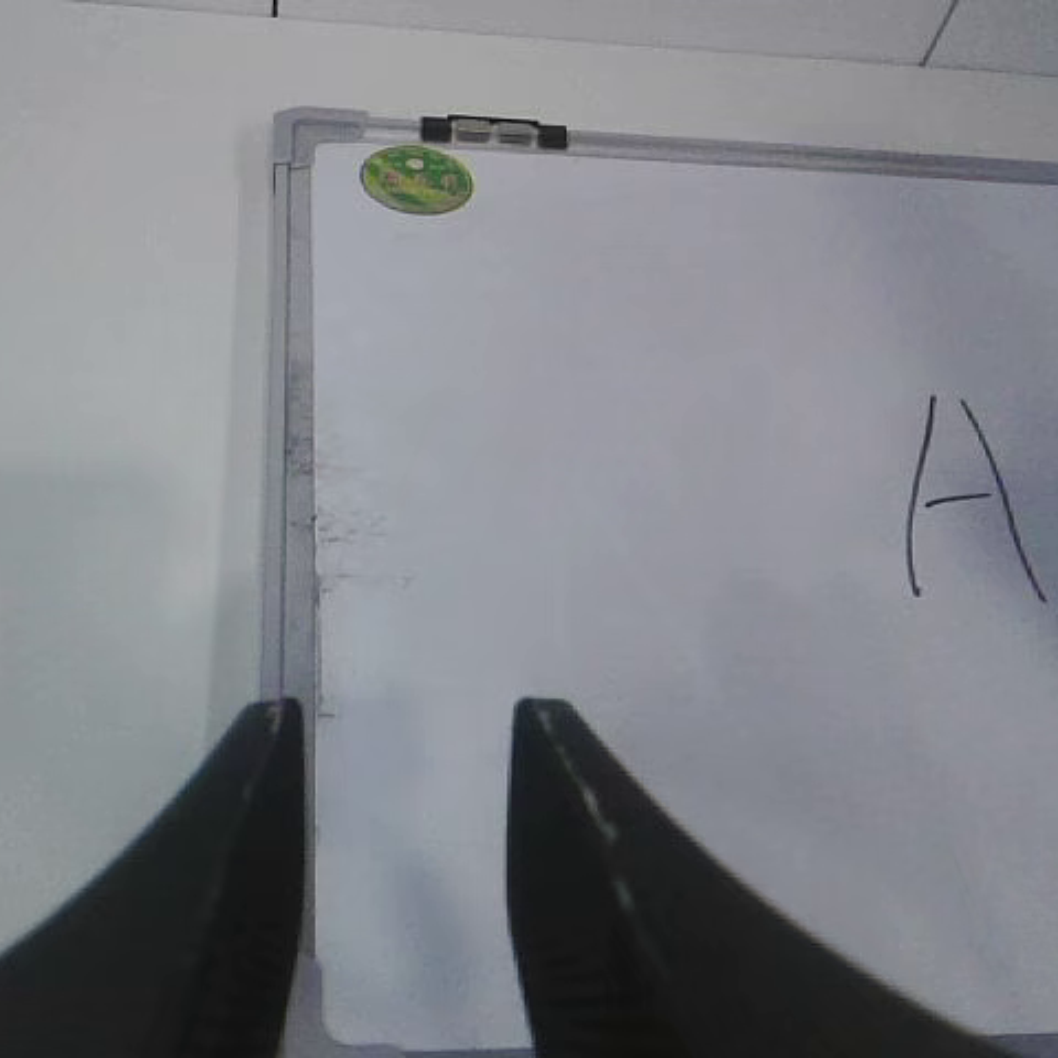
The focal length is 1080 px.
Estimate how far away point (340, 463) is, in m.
0.381
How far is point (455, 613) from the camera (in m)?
0.348
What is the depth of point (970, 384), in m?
0.451
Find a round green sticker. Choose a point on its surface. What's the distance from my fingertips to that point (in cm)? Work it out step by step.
Where the fingertips would meet: pixel (413, 813), depth ≈ 12.0 cm
Round green sticker: pixel (415, 177), depth ≈ 49.1 cm
Ahead = object depth − fingertip depth = 49.1 − 12.0 = 37.1 cm
Right of the fingertips ≈ 0.9 cm
Down from the fingertips ≈ -17.8 cm
Straight-line distance = √(ahead² + right² + down²) = √(37.1² + 0.9² + (-17.8)²) = 41.2 cm
